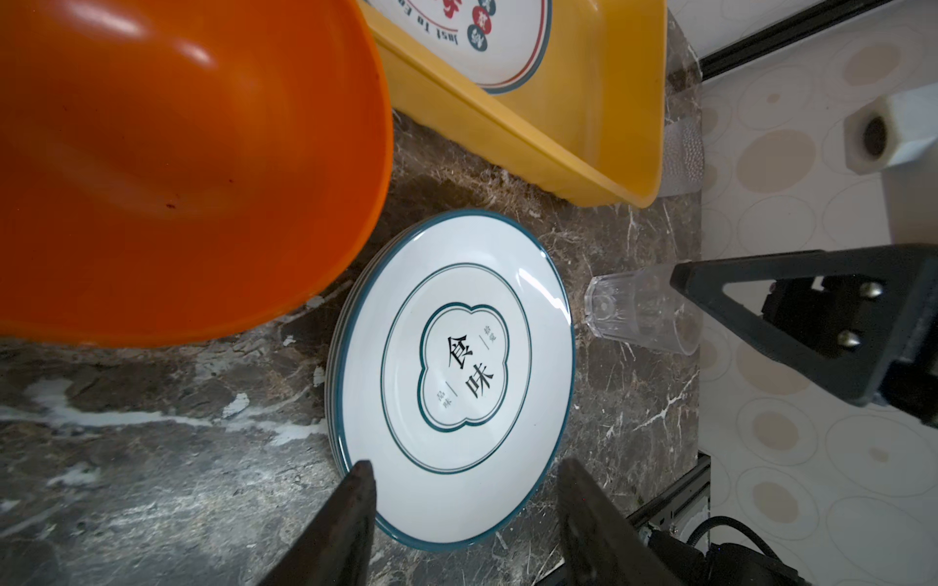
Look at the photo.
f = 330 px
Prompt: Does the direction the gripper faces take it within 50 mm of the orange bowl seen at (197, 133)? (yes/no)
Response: no

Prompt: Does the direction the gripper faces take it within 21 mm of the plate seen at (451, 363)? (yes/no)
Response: no

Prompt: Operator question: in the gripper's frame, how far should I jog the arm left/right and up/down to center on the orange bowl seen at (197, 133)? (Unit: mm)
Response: The alignment correction needed for the orange bowl seen at (197, 133) in the gripper frame is 91 mm to the left and 83 mm up.

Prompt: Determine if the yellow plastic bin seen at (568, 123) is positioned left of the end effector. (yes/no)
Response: no

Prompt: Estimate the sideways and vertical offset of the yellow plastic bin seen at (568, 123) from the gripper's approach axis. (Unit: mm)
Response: Shift 111 mm to the right and 83 mm up.

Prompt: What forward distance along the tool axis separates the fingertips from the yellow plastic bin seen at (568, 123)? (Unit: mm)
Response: That'd be 311 mm.

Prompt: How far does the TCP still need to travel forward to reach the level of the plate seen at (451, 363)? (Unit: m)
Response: I'd say 0.117 m.

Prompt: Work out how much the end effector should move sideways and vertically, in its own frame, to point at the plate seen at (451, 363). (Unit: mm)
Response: Aligning the claw with the plate seen at (451, 363) in the gripper's frame takes 7 mm to the left and 51 mm down.

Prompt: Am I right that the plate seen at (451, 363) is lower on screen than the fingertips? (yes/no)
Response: No.

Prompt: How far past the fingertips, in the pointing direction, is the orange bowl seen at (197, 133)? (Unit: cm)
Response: 6.4 cm or so.

